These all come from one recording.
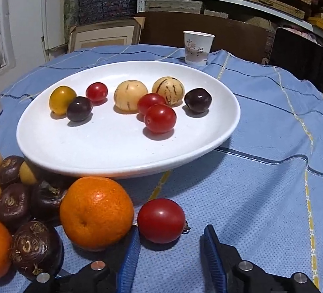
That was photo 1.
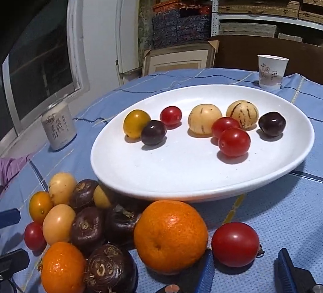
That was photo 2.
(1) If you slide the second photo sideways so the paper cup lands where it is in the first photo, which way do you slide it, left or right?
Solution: Left.
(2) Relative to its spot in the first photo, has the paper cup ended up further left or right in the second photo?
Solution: Right.
